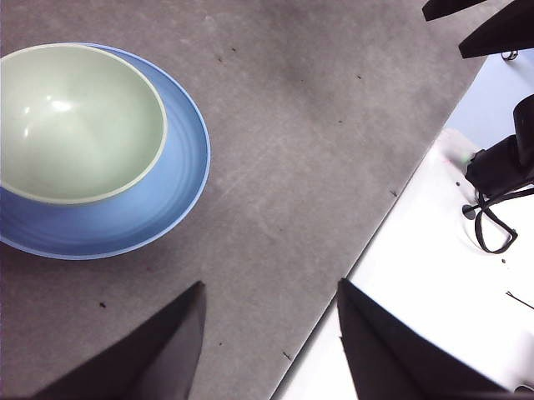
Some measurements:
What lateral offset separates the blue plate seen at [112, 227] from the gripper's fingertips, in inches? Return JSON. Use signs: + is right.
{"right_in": -4.9}
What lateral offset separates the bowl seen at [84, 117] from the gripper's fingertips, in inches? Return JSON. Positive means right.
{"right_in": -5.9}
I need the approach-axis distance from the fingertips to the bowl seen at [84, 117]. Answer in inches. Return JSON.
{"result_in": 7.9}
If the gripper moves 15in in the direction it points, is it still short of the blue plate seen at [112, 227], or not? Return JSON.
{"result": false}
